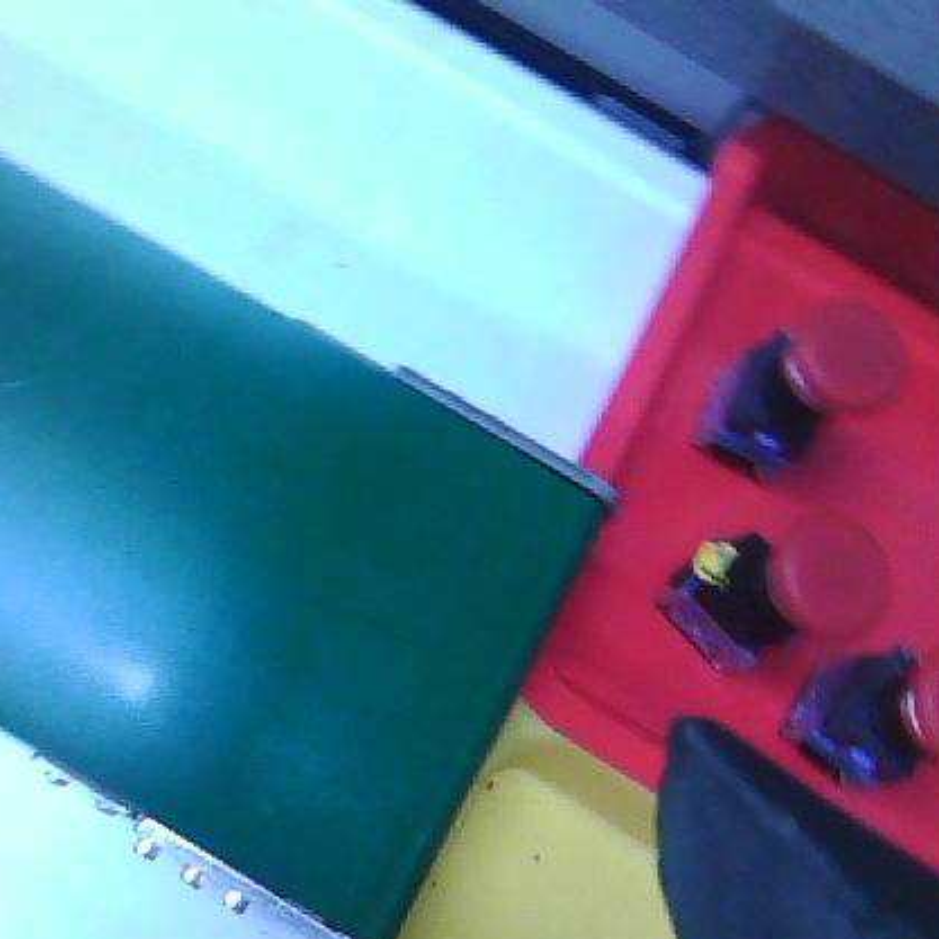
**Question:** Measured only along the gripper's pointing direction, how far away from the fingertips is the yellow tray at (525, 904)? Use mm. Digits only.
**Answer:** 212

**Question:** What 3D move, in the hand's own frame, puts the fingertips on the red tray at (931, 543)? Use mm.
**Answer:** 234 to the right, 92 down and 307 forward

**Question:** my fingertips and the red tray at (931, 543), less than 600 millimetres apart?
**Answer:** yep

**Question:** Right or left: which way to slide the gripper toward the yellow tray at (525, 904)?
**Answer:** right

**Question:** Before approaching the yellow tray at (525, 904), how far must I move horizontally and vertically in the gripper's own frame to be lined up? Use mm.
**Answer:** 67 to the right and 187 down

